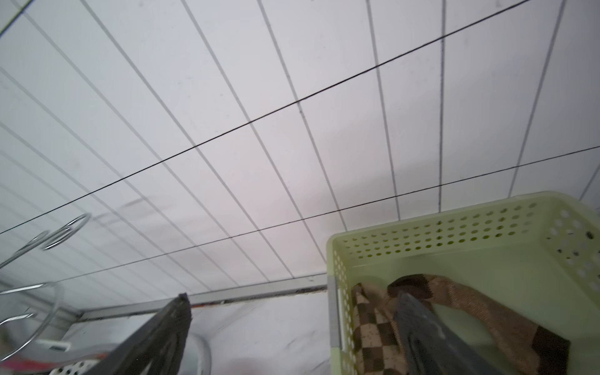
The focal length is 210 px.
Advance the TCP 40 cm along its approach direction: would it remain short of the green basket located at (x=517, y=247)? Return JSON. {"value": false}
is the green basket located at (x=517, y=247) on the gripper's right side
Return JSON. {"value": true}
